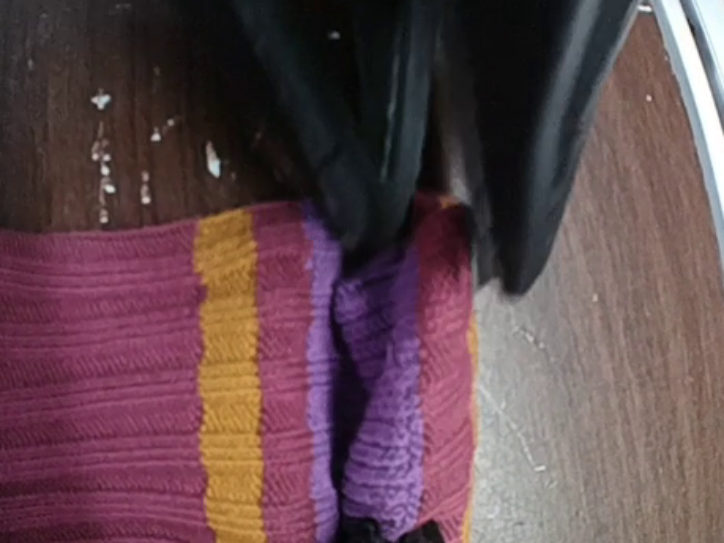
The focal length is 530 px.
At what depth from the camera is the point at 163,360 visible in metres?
0.088

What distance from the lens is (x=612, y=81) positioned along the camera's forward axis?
0.128 m

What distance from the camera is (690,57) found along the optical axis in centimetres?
13.7

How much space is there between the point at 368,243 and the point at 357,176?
0.043ft

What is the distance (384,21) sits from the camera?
0.299ft

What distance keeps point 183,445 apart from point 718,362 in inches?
5.50

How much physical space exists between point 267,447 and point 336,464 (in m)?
0.012

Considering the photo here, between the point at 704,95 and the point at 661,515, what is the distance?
12.6cm

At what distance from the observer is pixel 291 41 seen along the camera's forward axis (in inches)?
2.67

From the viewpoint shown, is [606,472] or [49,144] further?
[606,472]

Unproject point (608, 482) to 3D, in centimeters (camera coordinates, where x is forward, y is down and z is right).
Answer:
(11.5, 5.3, 6.1)

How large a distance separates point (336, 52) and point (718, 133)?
119mm

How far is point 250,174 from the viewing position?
0.339 feet

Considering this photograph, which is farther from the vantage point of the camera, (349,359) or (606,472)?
(606,472)

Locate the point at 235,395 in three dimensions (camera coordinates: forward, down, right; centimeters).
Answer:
(8.6, 2.1, -2.1)

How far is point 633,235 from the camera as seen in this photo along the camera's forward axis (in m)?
0.124

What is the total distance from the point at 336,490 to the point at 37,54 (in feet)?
0.353

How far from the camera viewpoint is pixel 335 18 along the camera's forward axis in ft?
0.363

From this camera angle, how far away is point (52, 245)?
8.8cm

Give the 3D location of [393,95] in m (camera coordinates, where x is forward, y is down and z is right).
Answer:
(0.092, -0.032, 0.005)

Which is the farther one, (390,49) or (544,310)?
(544,310)
